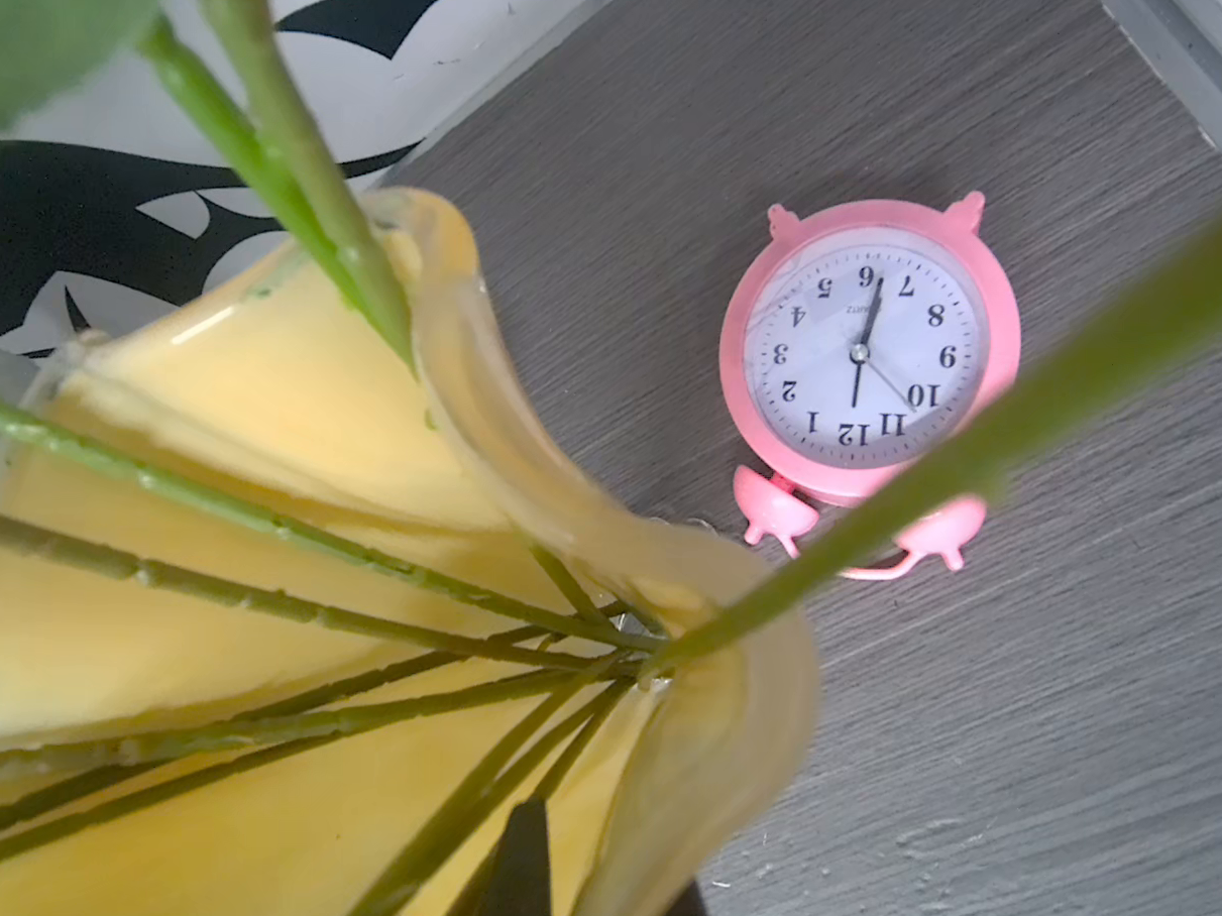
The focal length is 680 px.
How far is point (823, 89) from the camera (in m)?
0.312
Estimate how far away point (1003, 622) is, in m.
0.256
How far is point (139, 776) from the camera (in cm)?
12.3
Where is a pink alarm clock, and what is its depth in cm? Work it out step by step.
Location: (871, 337)
Opposite edges: (723, 385), (1016, 365)
Size in pixels = √((1016 − 723)² + (385 − 365)²) = 294 px
Physical size ≈ 10.2 cm
Distance = focal length × physical size ÷ size in pixels = 680 × 10.2 ÷ 294 = 23.6 cm
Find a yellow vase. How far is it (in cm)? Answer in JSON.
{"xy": [104, 652], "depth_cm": 12.1}
